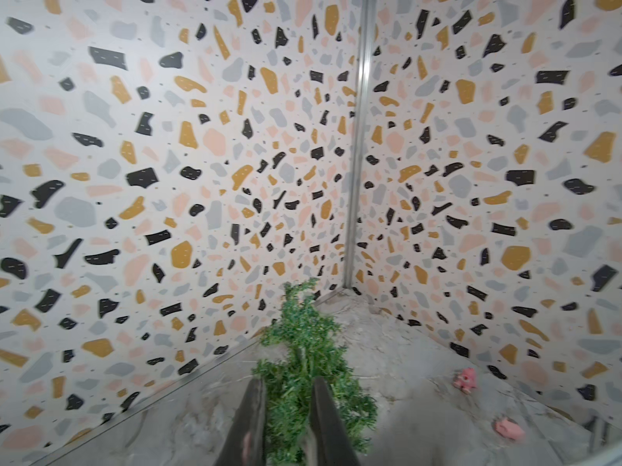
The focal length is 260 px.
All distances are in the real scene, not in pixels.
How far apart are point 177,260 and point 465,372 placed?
0.793 m

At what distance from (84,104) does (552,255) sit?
1012mm

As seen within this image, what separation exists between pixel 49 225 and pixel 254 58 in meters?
0.528

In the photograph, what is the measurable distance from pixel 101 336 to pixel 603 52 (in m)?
1.139

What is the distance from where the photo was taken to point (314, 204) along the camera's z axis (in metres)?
0.882

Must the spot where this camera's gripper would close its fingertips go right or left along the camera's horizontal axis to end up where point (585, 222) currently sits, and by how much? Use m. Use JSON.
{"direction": "right", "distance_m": 0.593}

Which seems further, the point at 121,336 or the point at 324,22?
the point at 324,22

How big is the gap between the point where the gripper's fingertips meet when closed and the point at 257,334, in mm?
834

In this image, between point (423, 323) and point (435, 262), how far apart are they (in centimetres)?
21.6

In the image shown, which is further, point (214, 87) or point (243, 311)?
point (243, 311)

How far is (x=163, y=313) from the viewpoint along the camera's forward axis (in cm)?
61.6

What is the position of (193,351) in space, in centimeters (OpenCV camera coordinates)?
(-33.2, 31.5, 70.6)

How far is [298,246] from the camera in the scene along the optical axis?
2.907 ft

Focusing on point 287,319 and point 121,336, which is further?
point 121,336

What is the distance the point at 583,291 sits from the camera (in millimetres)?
635

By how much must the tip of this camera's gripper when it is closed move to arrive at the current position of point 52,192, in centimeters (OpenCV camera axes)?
(-43.9, -12.0, 32.8)

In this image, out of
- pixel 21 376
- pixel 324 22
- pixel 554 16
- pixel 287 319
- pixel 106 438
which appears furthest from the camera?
pixel 324 22

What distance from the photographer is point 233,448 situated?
2.38 inches

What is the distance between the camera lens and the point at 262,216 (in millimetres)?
752

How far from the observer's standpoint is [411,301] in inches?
36.90

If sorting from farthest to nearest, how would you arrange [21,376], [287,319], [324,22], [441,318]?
[441,318] > [324,22] > [21,376] > [287,319]

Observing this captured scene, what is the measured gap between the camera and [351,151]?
3.071 feet

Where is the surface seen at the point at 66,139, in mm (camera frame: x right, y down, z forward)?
(-416, -149, 420)

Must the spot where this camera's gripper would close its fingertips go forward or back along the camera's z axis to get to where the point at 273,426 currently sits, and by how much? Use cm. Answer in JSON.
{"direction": "back", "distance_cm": 2.5}

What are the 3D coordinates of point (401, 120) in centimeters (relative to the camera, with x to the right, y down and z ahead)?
(27.1, -31.7, 83.0)

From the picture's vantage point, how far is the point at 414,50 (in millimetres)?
764

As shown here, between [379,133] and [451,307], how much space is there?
566mm
